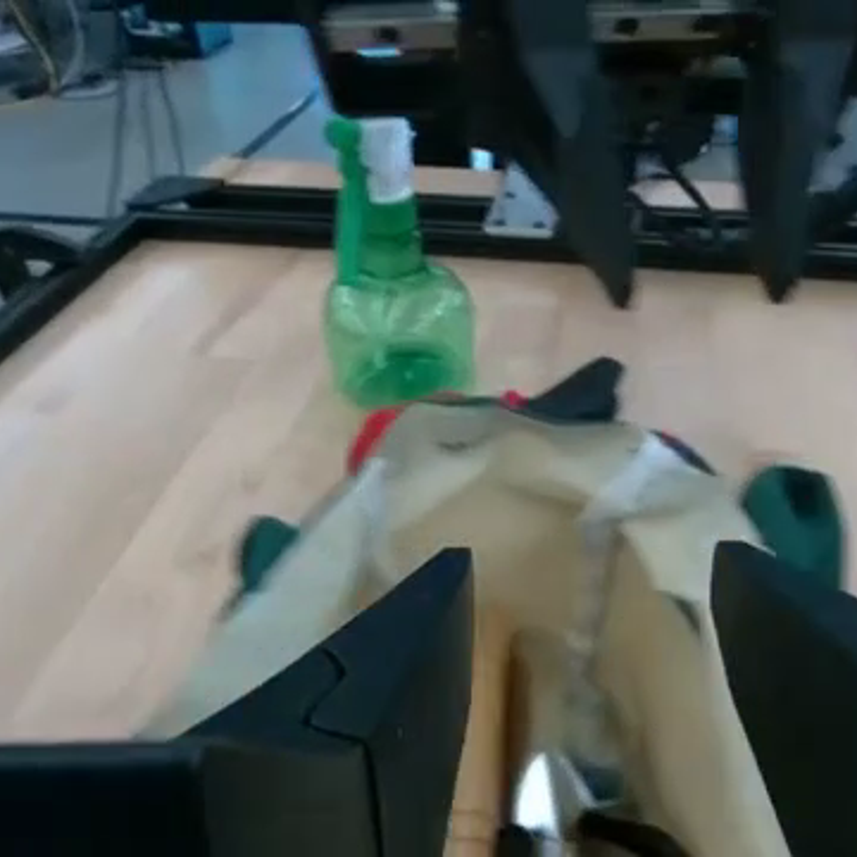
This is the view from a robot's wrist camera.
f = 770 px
Input: Is the bag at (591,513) less than 50 mm away from the gripper tips or not? (Y/N)
Output: N.
Input: Please estimate how far the pale wooden handle lies ahead of the gripper tips along its pointing axis. Roughly is fine. Answer in a sentence.
Output: The along-axis distance from the fingertips to the pale wooden handle works out to 70 mm.
Input: If the gripper were to line up with the pale wooden handle, would it shift left or right? Answer in a sentence.
Output: Relative to the gripper, the pale wooden handle is on the left.
Input: Is the green spray bottle less than 160 mm away from the gripper tips or not? (Y/N)
Output: N.
